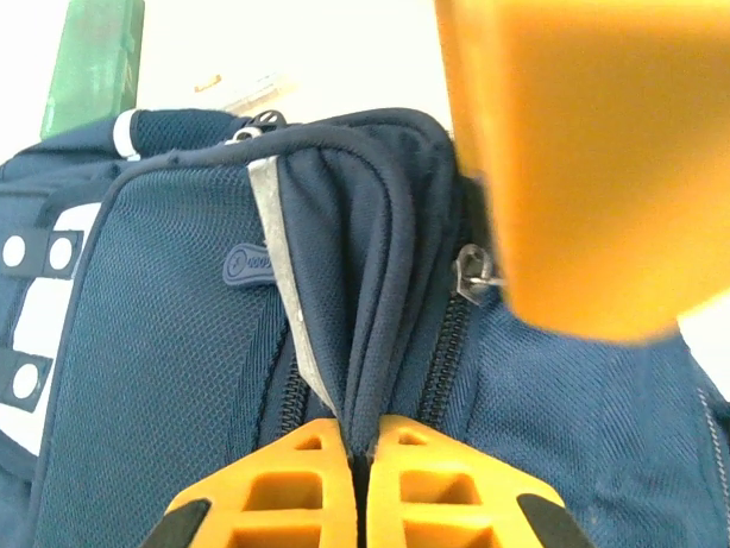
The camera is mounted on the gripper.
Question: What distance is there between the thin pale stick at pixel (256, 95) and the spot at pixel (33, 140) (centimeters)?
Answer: Approx. 22.0 cm.

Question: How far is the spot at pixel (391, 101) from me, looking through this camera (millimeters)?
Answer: Approx. 324 mm.

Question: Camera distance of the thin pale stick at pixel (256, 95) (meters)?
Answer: Approx. 0.362 m.

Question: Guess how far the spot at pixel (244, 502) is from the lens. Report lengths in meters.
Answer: Approx. 0.063 m.

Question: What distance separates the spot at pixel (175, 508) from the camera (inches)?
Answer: Approx. 2.4 in.

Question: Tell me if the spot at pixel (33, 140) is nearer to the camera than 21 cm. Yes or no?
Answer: No.

